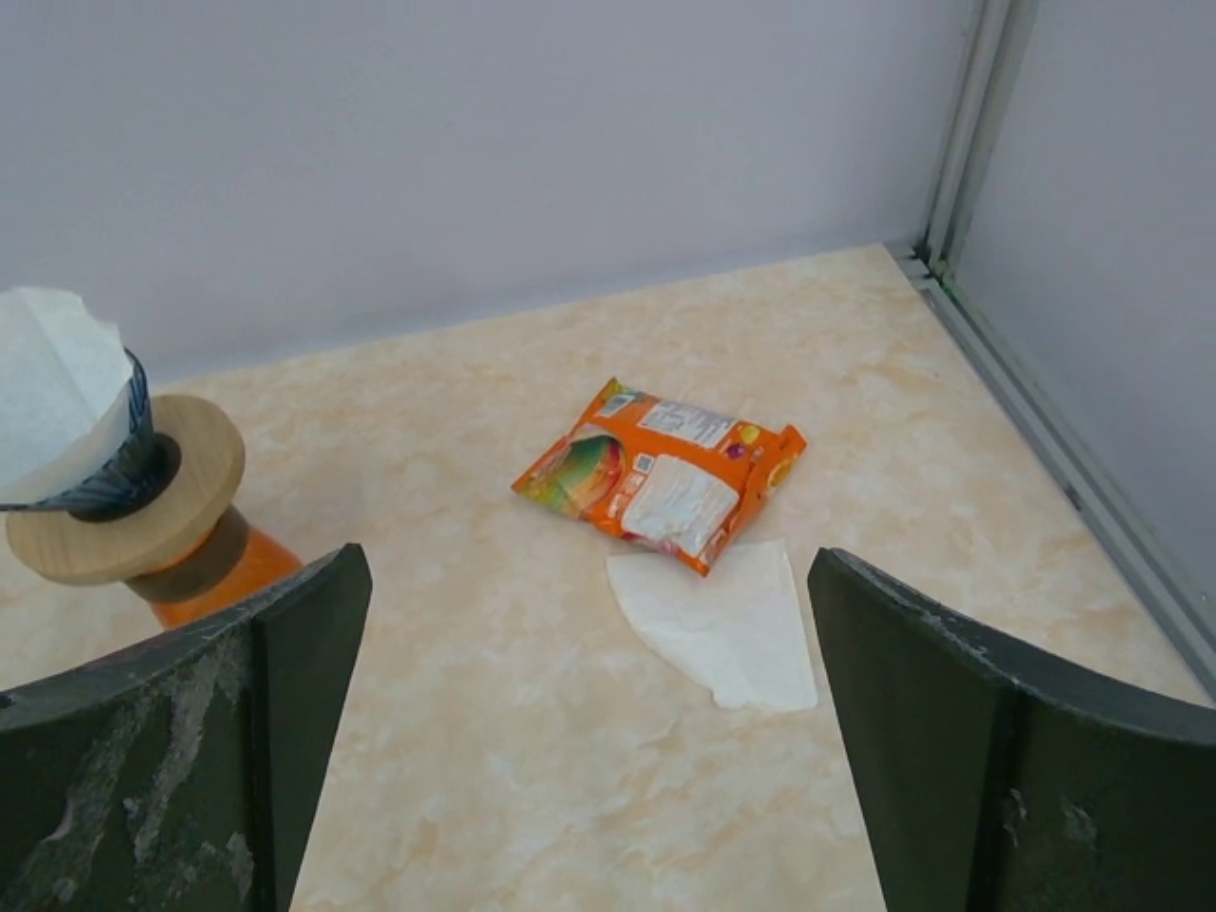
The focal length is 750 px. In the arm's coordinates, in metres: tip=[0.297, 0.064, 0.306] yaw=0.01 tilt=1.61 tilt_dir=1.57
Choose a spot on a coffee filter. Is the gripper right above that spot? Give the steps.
Coffee filter: pixel (719, 618)
Spot straight below the gripper: (674, 899)
Error right in the picture ≈ 0.037 m
Error up in the picture ≈ 0.148 m
Picture right, in the arm's axes = (cos(yaw), sin(yaw)) = (cos(0.01), sin(0.01)) = (1.000, 0.010)
Picture up, in the arm's axes = (-sin(yaw), cos(yaw)) = (-0.010, 1.000)
Move = error right · picture right + error up · picture up = 0.037 · (1.000, 0.010) + 0.148 · (-0.010, 1.000) = (0.036, 0.148) m
New position = tip + move = (0.297, 0.064) + (0.036, 0.148) = (0.333, 0.212) m
Distance to move = √(0.036² + 0.148²) = 0.152 m
Lined up (within 0.02 m)? 0.152 ≥ 0.02, so no
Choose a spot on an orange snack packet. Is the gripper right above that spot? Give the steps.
Orange snack packet: pixel (662, 475)
Spot straight below the gripper: (674, 899)
Error right in the picture ≈ 0.010 m
Error up in the picture ≈ 0.238 m
Picture right, in the arm's axes = (cos(yaw), sin(yaw)) = (cos(0.01), sin(0.01)) = (1.000, 0.010)
Picture up, in the arm's axes = (-sin(yaw), cos(yaw)) = (-0.010, 1.000)
Move = error right · picture right + error up · picture up = 0.010 · (1.000, 0.010) + 0.238 · (-0.010, 1.000) = (0.008, 0.238) m
New position = tip + move = (0.297, 0.064) + (0.008, 0.238) = (0.305, 0.302) m
Distance to move = √(0.008² + 0.238²) = 0.238 m
Lined up (within 0.02 m)? 0.238 ≥ 0.02, so no
